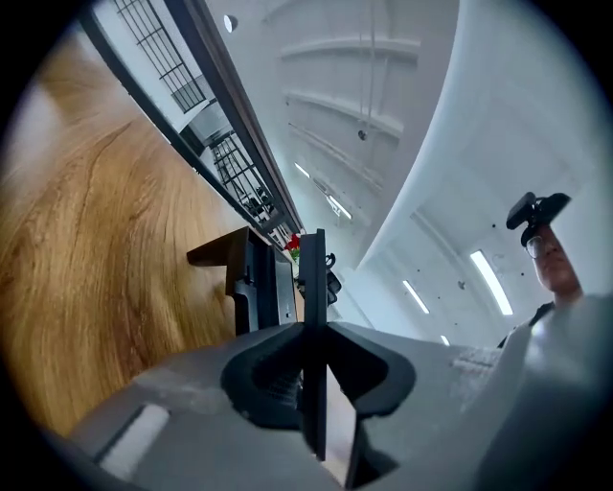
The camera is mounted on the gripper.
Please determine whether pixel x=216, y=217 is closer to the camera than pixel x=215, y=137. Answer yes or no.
Yes.
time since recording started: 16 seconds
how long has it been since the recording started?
it's been 16 seconds since the recording started.
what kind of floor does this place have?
it's a brown floor with a wood grain look.
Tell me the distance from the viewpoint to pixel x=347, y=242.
Around 5.25 meters.
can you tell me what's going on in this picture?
it's a tilted fisheye view of a bright indoor space, with a black gripper in front, a grey surface below it, and a person wearing glasses and some black gear on their head off to the right.
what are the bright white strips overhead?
ceiling lights
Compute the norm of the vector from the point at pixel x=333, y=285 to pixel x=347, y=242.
Around 3.48 meters.
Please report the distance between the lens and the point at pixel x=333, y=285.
Around 2.01 meters.
